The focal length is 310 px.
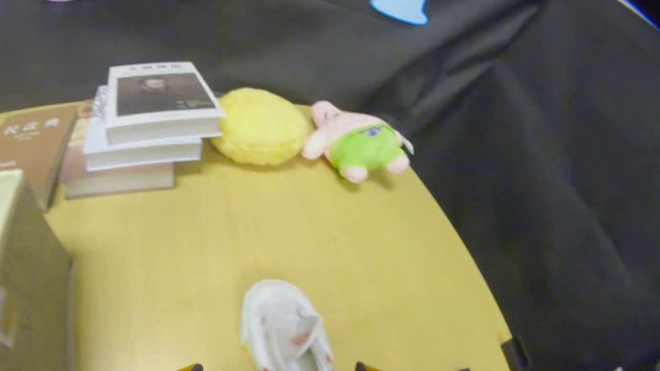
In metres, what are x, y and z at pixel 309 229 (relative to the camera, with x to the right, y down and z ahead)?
(-0.031, 0.075, 0.467)

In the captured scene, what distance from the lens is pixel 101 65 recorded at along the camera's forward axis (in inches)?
23.10

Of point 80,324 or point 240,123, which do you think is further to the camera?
point 240,123

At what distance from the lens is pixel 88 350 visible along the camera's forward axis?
217mm

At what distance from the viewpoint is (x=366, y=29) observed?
0.763 m

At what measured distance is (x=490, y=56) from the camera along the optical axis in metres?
0.882

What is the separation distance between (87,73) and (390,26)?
2.605ft

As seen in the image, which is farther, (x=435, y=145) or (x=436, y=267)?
(x=435, y=145)

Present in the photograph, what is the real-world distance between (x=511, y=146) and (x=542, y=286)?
1.591 ft

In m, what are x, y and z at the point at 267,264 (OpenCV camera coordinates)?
(-0.081, 0.117, 0.392)

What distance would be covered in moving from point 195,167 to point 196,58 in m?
0.423

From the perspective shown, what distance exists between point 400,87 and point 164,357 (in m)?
0.969

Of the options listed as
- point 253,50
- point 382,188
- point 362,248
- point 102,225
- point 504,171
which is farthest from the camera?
point 504,171

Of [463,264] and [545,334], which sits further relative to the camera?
[545,334]

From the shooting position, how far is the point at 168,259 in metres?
0.348

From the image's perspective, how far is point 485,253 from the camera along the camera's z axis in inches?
36.35

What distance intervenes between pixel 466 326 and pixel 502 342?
96 millimetres

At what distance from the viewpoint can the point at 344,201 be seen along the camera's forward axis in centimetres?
54.4

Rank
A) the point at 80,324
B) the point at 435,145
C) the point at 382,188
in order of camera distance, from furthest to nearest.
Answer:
1. the point at 435,145
2. the point at 382,188
3. the point at 80,324

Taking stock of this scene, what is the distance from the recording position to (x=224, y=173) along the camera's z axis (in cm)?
50.1

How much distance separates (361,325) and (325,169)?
0.336 m

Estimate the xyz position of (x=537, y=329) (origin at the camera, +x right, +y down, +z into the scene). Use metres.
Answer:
(0.641, 0.429, 0.694)

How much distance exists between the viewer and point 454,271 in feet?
1.664
